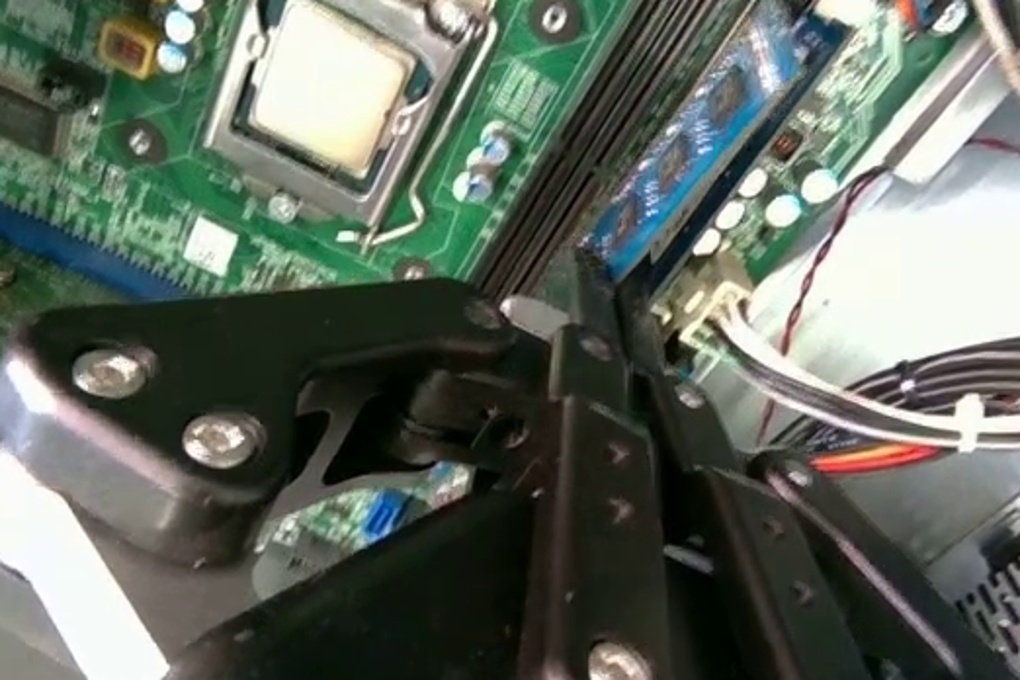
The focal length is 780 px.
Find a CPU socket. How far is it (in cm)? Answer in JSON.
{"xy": [337, 77], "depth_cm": 17.4}
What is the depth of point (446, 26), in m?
0.169
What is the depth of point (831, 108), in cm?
18.0
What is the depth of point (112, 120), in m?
0.188
